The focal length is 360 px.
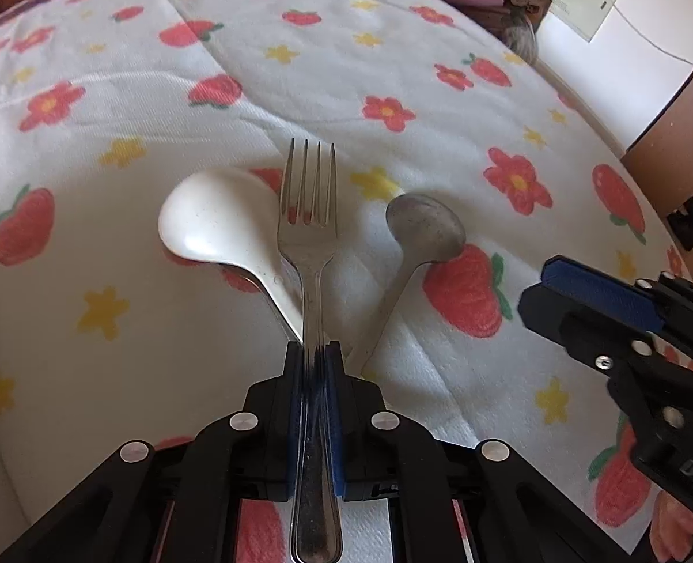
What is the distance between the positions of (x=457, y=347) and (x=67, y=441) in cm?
17.5

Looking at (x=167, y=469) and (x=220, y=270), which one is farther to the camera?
(x=220, y=270)

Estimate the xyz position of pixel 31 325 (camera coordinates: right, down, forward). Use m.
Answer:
(-0.141, 0.023, 0.112)

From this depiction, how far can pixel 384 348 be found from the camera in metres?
0.147

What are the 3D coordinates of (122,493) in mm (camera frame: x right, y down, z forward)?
(-42, 42, 49)

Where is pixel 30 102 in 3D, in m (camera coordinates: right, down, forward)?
(-0.231, -0.131, 0.156)

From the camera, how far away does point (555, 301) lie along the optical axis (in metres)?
0.107

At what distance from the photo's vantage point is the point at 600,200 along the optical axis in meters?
0.232

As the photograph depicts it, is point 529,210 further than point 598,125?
No

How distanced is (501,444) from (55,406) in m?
0.161

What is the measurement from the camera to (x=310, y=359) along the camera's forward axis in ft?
0.412

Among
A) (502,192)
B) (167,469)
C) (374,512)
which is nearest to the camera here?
(167,469)

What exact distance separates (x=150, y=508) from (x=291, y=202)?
13.6 centimetres

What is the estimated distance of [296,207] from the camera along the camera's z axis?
0.517ft

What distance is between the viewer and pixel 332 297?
0.151m

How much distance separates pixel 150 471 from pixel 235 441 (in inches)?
0.83

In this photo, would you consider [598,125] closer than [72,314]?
No

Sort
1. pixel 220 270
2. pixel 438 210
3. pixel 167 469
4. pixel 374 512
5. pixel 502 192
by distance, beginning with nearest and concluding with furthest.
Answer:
pixel 167 469 → pixel 374 512 → pixel 220 270 → pixel 438 210 → pixel 502 192

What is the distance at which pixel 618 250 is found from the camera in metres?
0.214

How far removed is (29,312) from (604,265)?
34.1 cm

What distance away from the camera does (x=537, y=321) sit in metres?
0.114

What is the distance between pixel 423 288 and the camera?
162mm

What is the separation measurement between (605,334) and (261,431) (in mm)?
108
